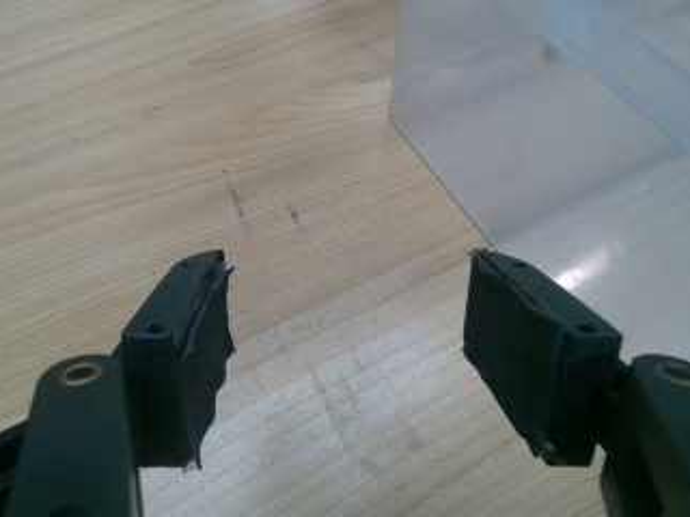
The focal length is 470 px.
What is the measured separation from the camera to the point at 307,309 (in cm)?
18.3

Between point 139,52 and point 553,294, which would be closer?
point 553,294

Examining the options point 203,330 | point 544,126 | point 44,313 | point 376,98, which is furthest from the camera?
point 376,98

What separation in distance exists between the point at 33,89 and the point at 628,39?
268mm

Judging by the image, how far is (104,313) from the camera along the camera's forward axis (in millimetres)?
178

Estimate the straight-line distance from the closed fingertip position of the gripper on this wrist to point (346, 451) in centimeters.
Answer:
7.2

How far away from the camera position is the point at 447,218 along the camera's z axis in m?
0.204

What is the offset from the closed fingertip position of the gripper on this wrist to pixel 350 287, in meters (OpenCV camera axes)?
(0.003, 0.004, 0.074)

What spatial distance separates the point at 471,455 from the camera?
159 mm

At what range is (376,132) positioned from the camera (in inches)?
8.95

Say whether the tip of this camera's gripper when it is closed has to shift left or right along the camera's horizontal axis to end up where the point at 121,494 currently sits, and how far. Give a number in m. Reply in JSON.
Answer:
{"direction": "left", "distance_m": 0.021}

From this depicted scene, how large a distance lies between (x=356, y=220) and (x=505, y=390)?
0.123 metres

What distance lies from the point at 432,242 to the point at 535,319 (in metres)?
0.119

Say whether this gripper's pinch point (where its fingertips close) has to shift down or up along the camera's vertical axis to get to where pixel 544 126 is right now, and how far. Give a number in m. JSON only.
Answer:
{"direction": "up", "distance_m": 0.048}

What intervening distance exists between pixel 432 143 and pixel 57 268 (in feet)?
0.555

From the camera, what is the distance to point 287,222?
201 mm

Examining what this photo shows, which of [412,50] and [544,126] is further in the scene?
[412,50]

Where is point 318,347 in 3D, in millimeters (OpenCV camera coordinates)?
(-10, 33, 175)

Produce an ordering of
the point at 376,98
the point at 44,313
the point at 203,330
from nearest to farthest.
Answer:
1. the point at 203,330
2. the point at 44,313
3. the point at 376,98

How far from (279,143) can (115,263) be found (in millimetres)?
93

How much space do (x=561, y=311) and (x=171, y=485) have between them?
0.135 m

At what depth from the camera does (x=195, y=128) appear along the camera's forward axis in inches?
8.93

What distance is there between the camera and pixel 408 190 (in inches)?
8.31

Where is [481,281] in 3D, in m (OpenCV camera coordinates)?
(0.027, 0.005, 0.098)

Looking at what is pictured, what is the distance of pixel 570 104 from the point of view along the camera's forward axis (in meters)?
0.135

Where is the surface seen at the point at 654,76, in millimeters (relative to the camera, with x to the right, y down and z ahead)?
(65, -39, 105)

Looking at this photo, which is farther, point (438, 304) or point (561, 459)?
point (438, 304)
